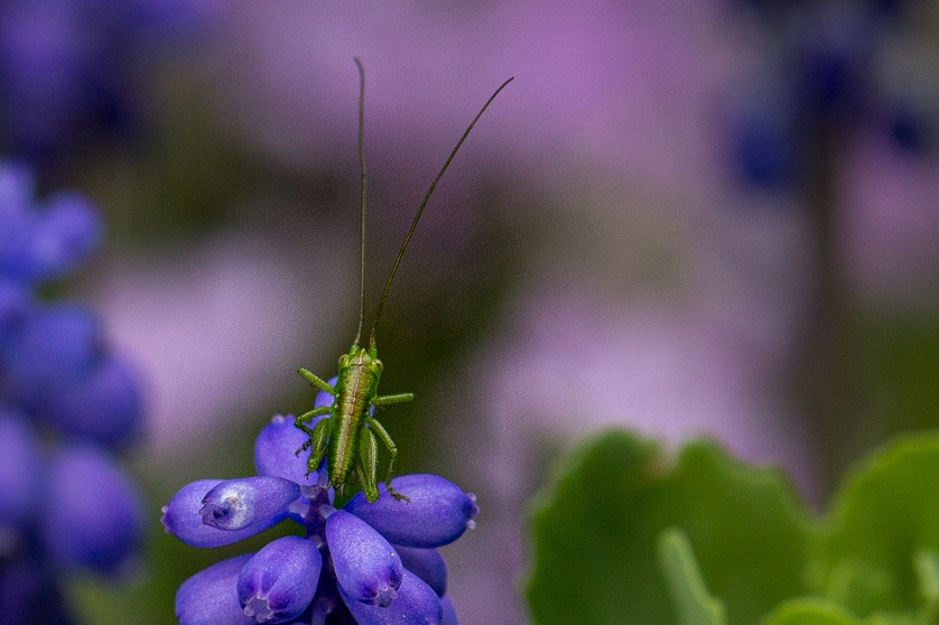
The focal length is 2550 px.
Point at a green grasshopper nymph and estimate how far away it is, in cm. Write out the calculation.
Location: (365, 371)
Endpoints: (336, 494), (503, 81)
Span in pixels = sqrt((503 - 336)^2 + (494 - 81)^2) = 445 px
True span ≈ 1.5 cm
Depth = focal length * true span / span in pixels = 2550 * 1.5 / 445 = 8.6 cm
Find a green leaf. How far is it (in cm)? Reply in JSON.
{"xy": [638, 623], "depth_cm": 9.7}
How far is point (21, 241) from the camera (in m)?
0.11
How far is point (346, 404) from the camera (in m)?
0.09
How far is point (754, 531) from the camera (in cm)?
9.9
